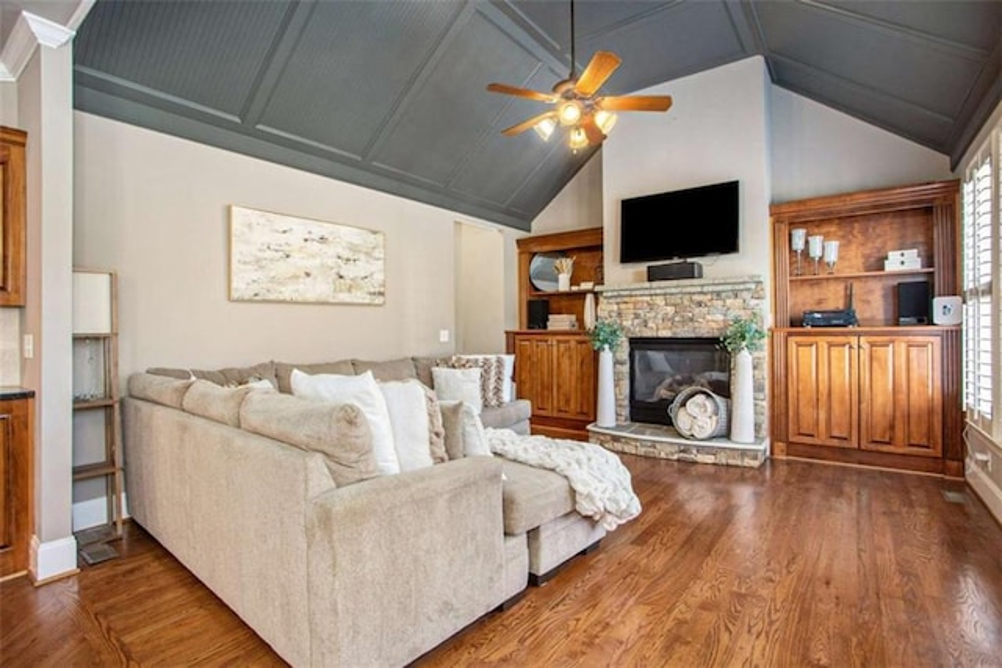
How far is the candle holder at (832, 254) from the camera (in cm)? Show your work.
Edges: (832, 239), (829, 272)
True span ≈ 30.7 cm
Span in pixels = √((832 - 829)² + (272 - 239)²) = 33 px
Focal length ≈ 510 px
Depth = focal length · true span / span in pixels = 510 · 30.7 / 33 = 474.5 cm
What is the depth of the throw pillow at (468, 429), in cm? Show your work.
Edges: (461, 402), (469, 456)
True span ≈ 24.9 cm
Span in pixels = √((469 - 461)² + (456 - 402)²) = 55 px
Depth = focal length · true span / span in pixels = 510 · 24.9 / 55 = 230.9 cm
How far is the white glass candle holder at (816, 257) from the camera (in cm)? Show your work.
Edges: (815, 234), (815, 274)
True span ≈ 37.7 cm
Span in pixels = 274 - 234 = 40 px
Depth = focal length · true span / span in pixels = 510 · 37.7 / 40 = 480.7 cm
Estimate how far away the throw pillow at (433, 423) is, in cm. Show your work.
Edges: (429, 387), (440, 463)
True span ≈ 33.1 cm
Span in pixels = √((440 - 429)² + (463 - 387)²) = 77 px
Depth = focal length · true span / span in pixels = 510 · 33.1 / 77 = 219.2 cm
